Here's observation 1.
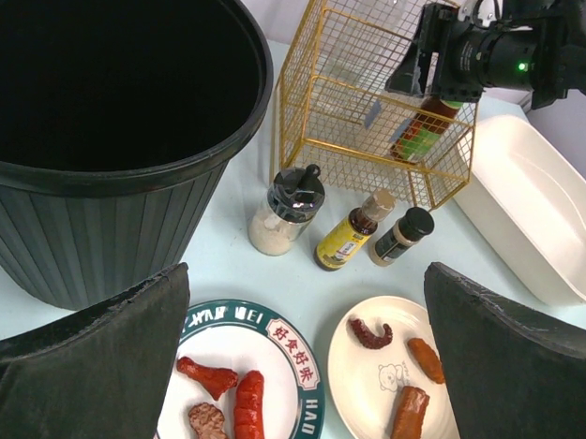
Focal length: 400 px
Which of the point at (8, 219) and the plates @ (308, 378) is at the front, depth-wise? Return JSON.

{"result": "point at (8, 219)"}

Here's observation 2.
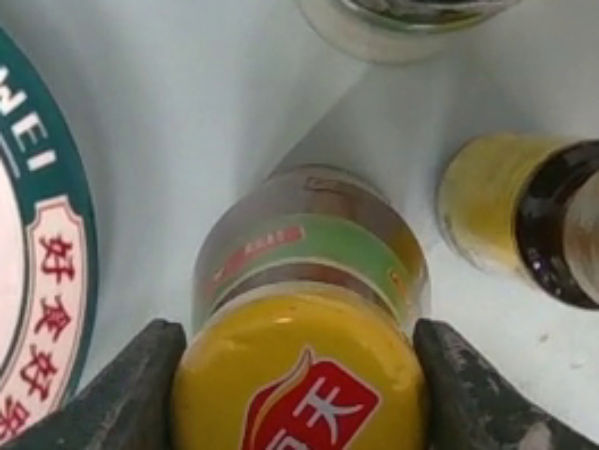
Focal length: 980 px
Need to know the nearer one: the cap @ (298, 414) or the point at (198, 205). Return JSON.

{"result": "cap @ (298, 414)"}

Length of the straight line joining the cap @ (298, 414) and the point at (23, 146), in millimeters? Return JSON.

{"result_mm": 199}

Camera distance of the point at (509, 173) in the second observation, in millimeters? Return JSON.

{"result_mm": 224}

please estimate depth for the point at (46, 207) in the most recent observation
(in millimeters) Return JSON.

{"result_mm": 294}

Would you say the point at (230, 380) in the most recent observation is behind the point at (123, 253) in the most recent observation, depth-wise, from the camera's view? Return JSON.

{"result": false}

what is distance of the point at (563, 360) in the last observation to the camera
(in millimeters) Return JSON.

{"result_mm": 314}

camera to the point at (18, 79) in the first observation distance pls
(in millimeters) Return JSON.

{"result_mm": 352}

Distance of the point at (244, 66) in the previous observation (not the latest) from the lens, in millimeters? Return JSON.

{"result_mm": 312}

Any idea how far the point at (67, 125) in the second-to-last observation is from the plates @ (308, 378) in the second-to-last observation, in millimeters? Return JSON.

{"result_mm": 365}

